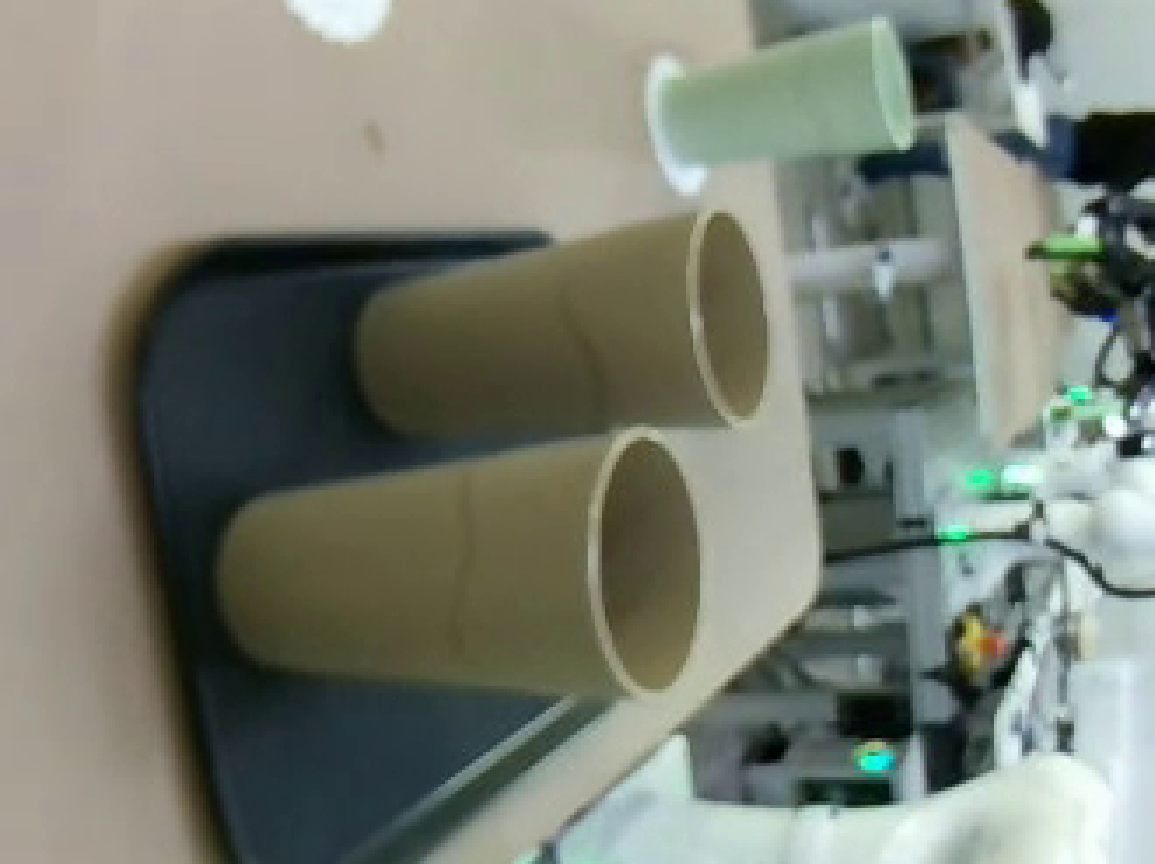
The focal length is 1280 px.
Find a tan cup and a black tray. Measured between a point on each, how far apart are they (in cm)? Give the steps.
Tan cup: at (635, 323), depth ≈ 45.1 cm
Black tray: at (341, 778), depth ≈ 50.5 cm
Offset in the image plane ≈ 20.9 cm
Depth offset = 50.5 - 45.1 = 5.4 cm
Straight-line distance = √(offset in the image plane² + depth offset²) = √(20.9² + 5.4²) = 21.6 cm
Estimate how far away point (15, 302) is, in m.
0.378
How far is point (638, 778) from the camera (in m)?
1.059
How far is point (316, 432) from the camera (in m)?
0.506
